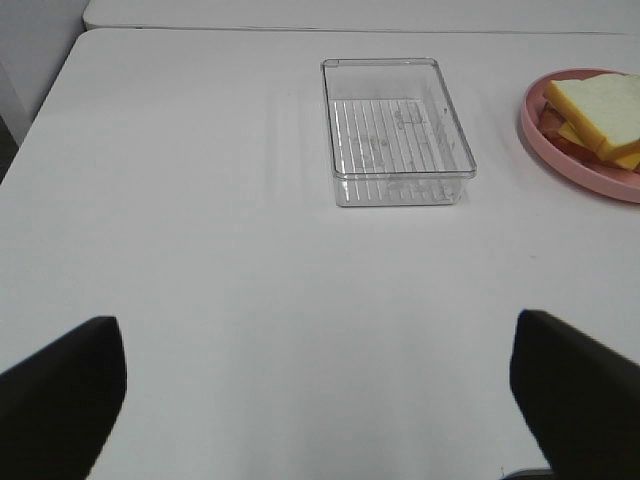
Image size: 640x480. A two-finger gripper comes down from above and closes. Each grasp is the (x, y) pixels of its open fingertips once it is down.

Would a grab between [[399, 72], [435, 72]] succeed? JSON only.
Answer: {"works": false, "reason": "misses"}

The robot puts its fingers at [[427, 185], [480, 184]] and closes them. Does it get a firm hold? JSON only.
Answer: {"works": false, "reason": "off_balance"}

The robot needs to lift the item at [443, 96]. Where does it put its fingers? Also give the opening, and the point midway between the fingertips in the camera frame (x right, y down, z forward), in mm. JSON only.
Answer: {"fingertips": [[419, 129], [469, 132]], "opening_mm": 53, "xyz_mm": [136, -94, 533]}

